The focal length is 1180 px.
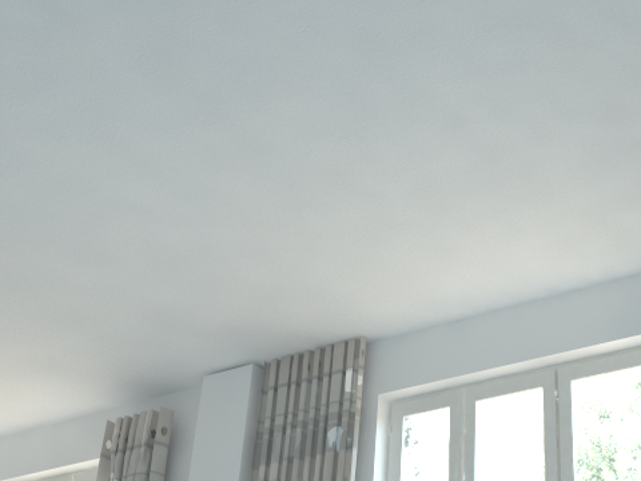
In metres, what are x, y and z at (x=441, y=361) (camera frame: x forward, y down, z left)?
(6.06, 0.62, -0.62)

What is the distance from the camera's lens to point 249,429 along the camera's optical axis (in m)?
6.59

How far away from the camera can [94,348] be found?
6.76 meters

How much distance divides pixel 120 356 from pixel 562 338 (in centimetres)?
258

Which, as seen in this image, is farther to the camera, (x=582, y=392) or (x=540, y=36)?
(x=582, y=392)

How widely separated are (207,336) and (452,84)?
2.63m

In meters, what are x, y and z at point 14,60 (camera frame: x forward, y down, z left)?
(4.50, -0.68, 1.15)

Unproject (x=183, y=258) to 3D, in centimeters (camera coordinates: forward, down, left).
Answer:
(576, 8, 65)

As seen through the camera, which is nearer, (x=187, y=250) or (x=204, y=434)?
(x=187, y=250)

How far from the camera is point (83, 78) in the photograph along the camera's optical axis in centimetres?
455

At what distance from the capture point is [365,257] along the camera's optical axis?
560cm

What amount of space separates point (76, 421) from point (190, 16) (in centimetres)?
418

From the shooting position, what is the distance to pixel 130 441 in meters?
7.03

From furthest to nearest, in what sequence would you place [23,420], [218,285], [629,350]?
[23,420] → [218,285] → [629,350]

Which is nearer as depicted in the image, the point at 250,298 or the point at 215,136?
the point at 215,136

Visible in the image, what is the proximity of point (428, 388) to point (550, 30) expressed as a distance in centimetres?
254

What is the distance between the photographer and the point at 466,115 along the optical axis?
14.9 ft

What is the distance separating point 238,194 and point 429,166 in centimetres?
87

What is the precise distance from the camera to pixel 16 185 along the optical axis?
17.3ft

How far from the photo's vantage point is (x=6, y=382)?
7313mm

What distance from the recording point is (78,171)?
5147 mm

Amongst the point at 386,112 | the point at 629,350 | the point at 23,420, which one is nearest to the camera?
the point at 386,112

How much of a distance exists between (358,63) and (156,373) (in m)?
3.23
